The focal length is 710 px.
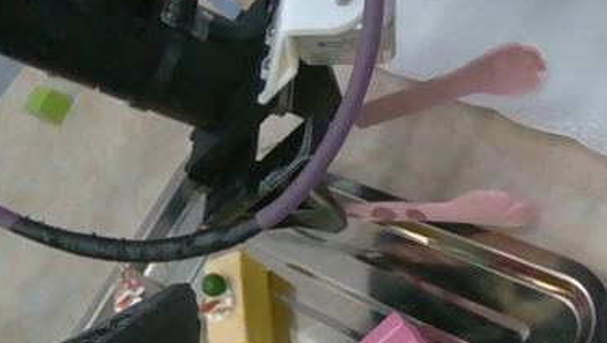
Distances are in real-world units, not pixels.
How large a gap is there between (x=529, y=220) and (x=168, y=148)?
315 millimetres

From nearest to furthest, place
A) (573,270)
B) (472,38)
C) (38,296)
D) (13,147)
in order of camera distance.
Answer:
1. (573,270)
2. (472,38)
3. (38,296)
4. (13,147)

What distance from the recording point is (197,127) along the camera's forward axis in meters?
0.355

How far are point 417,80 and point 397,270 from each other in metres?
0.138

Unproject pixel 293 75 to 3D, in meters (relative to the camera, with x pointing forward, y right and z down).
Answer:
(0.313, -0.003, -0.042)

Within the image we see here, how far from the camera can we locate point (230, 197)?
1.178 feet

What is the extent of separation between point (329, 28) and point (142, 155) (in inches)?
14.06

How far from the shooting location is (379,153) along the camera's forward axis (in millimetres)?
476

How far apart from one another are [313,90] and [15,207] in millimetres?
424

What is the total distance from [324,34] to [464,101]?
188 millimetres

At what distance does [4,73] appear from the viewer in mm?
830

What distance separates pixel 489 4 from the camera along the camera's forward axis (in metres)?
0.480

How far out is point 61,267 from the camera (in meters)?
0.594

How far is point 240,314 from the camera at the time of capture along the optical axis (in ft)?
1.398

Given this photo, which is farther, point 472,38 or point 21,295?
point 21,295

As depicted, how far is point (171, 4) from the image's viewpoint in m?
0.322

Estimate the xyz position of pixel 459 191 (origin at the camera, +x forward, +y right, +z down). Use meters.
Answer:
(0.428, 0.097, 0.012)

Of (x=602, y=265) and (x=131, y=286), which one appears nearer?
(x=602, y=265)

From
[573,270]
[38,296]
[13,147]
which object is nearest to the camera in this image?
[573,270]

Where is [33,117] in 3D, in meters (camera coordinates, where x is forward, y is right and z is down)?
(0.723, -0.253, -0.050)

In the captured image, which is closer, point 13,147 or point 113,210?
point 113,210

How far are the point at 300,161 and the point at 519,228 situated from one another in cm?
15.2

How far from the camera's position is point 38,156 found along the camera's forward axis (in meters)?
0.686
